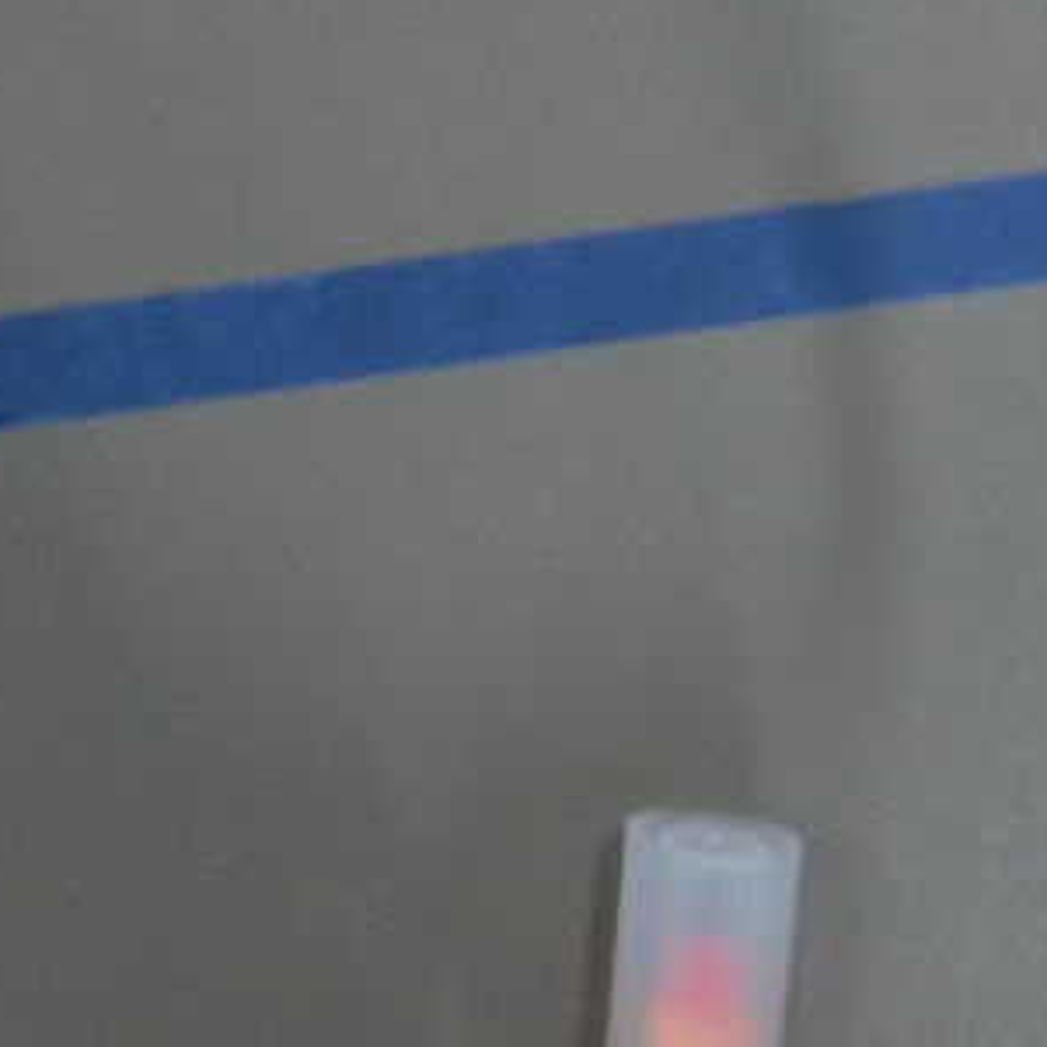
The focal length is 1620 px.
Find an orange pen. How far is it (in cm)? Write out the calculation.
Pixel: (706, 919)
Opposite edges: (607, 1023), (781, 1040)
Apparent size = sqrt((781 - 607)^2 + (1040 - 1023)^2) = 175 px
True size: about 1.6 cm
Distance from the camera = focal length * true size / apparent size = 1620 * 1.6 / 175 = 14.8 cm
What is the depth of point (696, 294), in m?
0.150
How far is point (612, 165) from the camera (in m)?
0.149
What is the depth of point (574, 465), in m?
0.150
